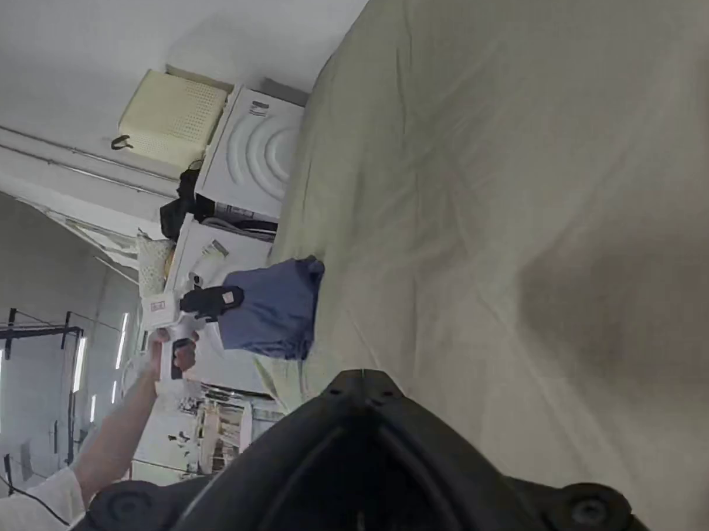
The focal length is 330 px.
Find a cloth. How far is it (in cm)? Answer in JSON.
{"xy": [272, 323], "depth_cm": 49.5}
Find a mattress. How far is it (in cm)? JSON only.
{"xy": [605, 191], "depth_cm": 12.4}
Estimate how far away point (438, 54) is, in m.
0.307
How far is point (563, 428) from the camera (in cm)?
10.9
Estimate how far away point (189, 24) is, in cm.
113.0
